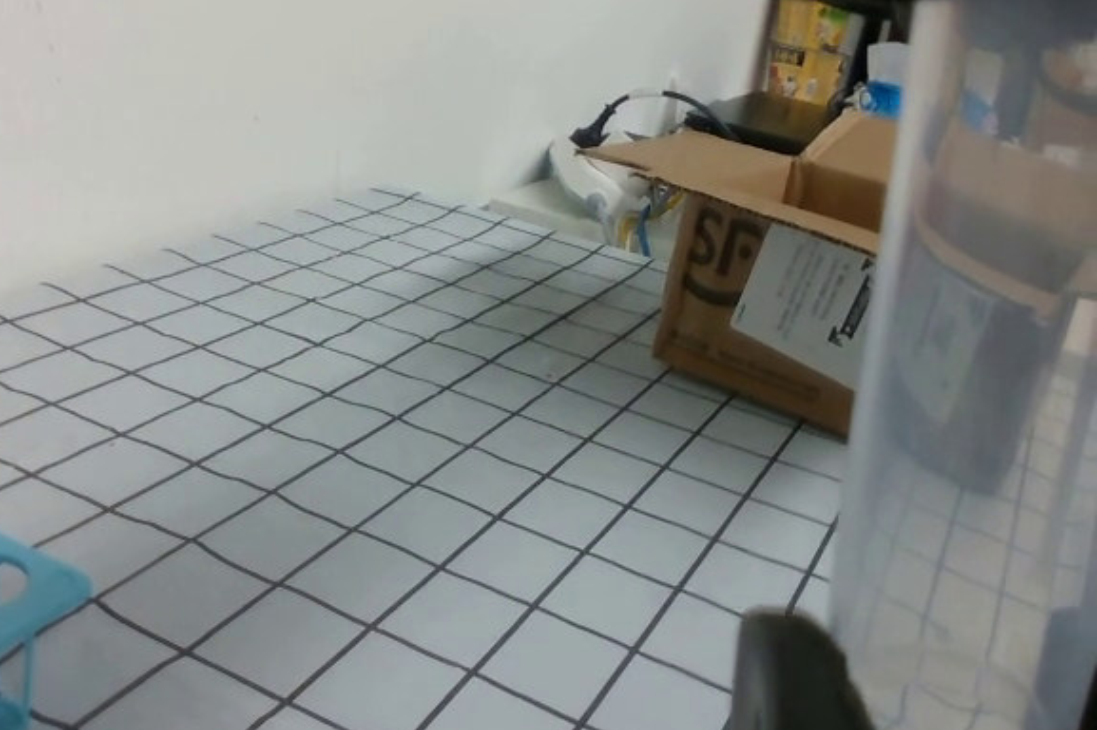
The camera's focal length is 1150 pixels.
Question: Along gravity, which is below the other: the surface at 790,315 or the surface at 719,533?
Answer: The surface at 719,533.

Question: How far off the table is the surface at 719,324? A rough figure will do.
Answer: Roughly 0.05 m.

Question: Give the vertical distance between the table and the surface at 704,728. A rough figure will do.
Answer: Roughly 0.00 m.

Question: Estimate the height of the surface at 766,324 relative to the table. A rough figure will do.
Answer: Roughly 0.07 m.

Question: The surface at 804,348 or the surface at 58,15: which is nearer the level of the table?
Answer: The surface at 804,348.

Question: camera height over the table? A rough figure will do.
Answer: Roughly 0.23 m.

